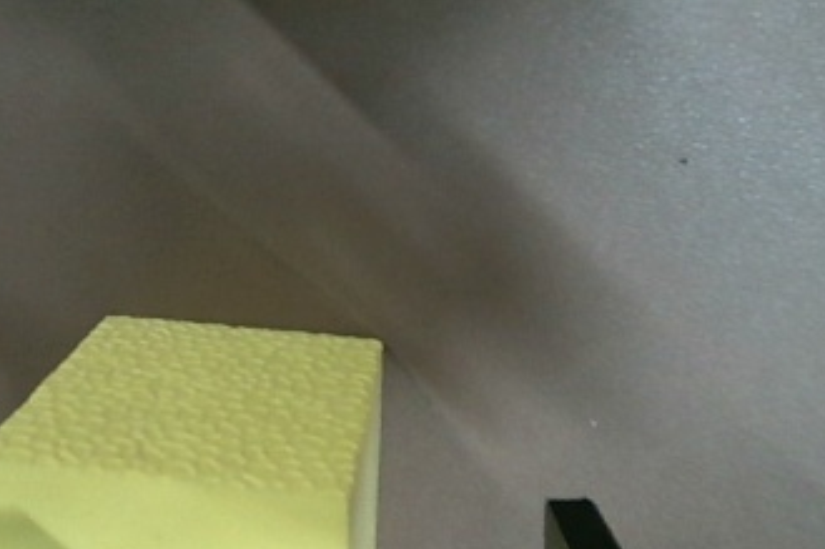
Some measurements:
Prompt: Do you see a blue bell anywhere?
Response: no

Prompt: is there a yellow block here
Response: yes

